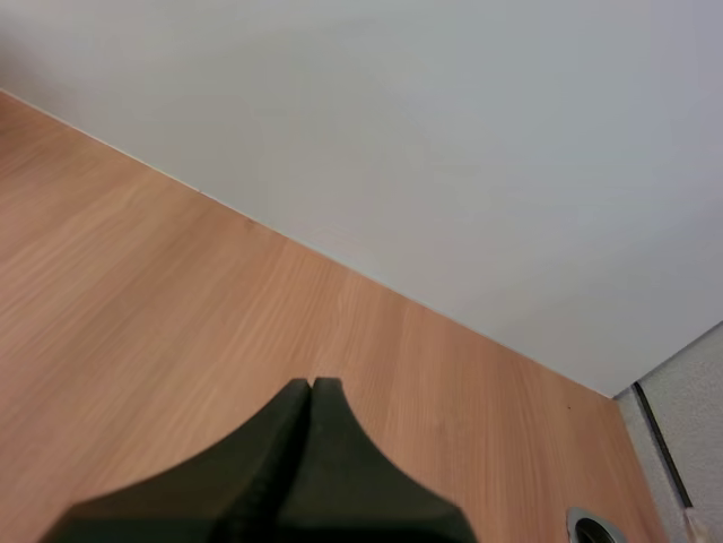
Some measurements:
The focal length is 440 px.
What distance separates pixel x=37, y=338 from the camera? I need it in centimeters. roughly 32.3 cm
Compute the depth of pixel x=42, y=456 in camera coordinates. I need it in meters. roughly 0.274 m
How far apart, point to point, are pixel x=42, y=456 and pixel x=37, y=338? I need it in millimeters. roughly 92 mm
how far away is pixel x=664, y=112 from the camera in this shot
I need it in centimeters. roughly 38.8 cm
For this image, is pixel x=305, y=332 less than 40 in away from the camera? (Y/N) Y
